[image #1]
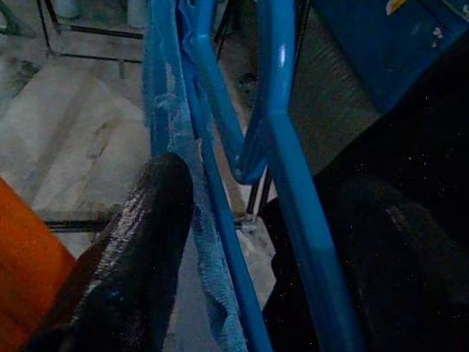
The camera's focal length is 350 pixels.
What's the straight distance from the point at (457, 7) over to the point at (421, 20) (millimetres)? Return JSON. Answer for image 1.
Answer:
{"value_mm": 55}
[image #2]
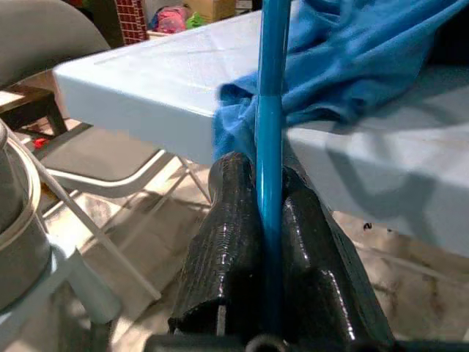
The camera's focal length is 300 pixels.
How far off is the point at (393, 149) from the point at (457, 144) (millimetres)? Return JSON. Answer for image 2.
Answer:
{"value_mm": 33}
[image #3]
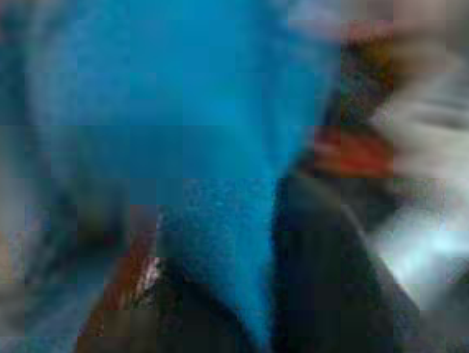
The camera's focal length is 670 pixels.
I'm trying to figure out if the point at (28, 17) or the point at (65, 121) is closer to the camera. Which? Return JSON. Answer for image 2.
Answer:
{"value": "point at (28, 17)"}
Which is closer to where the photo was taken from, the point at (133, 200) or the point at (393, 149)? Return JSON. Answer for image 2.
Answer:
{"value": "point at (393, 149)"}
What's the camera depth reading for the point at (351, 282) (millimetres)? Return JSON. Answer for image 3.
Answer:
{"value_mm": 67}
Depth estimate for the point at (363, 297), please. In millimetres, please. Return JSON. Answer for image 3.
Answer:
{"value_mm": 66}
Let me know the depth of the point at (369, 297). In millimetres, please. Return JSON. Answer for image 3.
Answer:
{"value_mm": 66}
